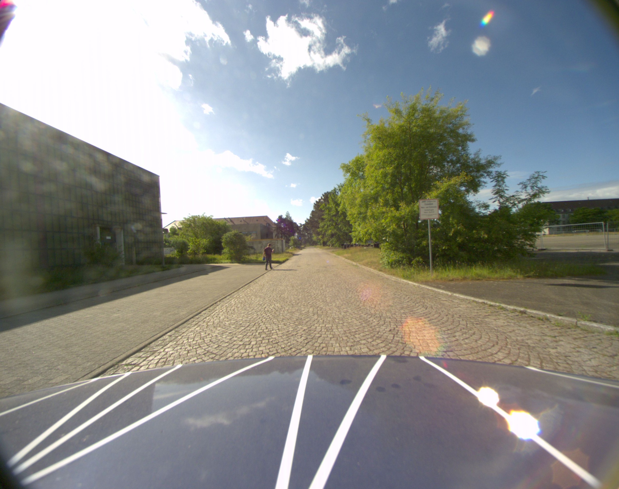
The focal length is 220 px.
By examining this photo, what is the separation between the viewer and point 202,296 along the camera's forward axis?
303 inches

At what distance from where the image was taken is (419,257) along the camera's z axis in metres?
10.8

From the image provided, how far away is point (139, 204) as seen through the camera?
2252 cm

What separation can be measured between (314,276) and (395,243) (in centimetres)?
448

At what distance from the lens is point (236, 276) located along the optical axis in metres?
12.4

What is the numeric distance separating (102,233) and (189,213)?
13914 mm

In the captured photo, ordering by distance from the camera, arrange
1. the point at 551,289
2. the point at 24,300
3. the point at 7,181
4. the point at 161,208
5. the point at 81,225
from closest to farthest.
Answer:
the point at 551,289
the point at 24,300
the point at 7,181
the point at 81,225
the point at 161,208

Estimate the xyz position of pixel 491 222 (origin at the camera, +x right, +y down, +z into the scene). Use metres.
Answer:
(8.44, -1.13, 10.14)

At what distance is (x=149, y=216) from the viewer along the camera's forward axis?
77.9 ft

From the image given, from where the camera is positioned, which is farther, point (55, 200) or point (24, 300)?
point (55, 200)

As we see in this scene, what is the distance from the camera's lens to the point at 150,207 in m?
24.0

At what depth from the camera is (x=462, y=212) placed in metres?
10.3

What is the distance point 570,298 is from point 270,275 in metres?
11.4

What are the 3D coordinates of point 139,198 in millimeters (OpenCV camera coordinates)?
(-17734, -5003, 22539)

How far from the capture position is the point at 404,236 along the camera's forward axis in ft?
38.9

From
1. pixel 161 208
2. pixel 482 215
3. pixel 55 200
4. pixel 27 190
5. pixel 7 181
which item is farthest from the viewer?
pixel 161 208

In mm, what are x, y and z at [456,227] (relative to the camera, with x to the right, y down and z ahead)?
(6159, -801, 9214)

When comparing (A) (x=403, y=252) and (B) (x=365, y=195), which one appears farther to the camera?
(B) (x=365, y=195)

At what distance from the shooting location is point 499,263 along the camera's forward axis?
31.1 feet

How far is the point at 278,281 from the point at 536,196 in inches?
460

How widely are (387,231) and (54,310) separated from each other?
1188cm

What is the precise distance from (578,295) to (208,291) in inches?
445

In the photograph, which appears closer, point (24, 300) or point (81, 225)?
point (24, 300)
